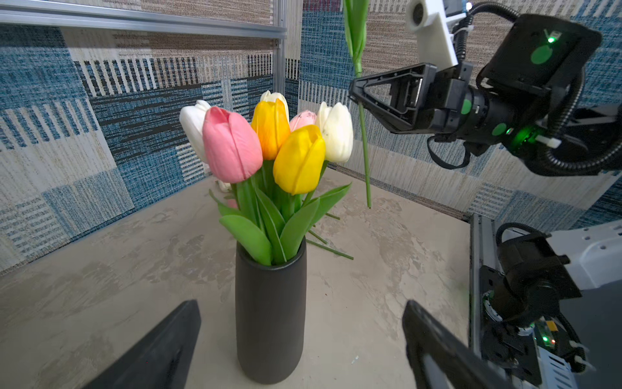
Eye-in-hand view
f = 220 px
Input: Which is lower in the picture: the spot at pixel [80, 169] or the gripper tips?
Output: The gripper tips
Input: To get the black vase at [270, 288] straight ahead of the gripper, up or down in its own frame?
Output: Down
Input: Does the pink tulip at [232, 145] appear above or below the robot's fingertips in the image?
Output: Above
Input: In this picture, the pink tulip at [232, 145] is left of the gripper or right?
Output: Left
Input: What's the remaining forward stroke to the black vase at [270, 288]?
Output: 3 in
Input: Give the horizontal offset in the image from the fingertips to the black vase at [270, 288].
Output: Left by 1 in
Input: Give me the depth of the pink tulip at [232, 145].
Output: 5 in
